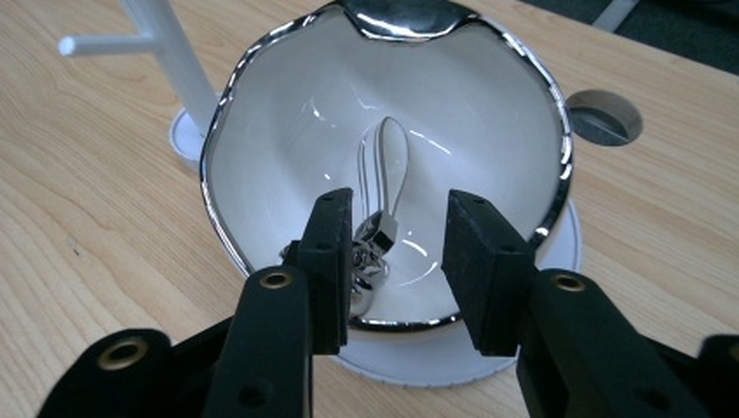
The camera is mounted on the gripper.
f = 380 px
The distance from the camera to the spot at pixel 670,175 comes out to 0.226 m.
The straight-line distance between the spot at pixel 670,175 and the spot at pixel 588,183 is 0.050 m.
As far as I can tell, the spot at pixel 215,265 is 0.213 m from the camera.
Measured from the camera, the spot at pixel 603,39 is 0.285 m away.
The spot at pixel 640,112 is at a depth of 0.250 m.
The spot at pixel 304,105 has a depth from the camera of 0.176 m.
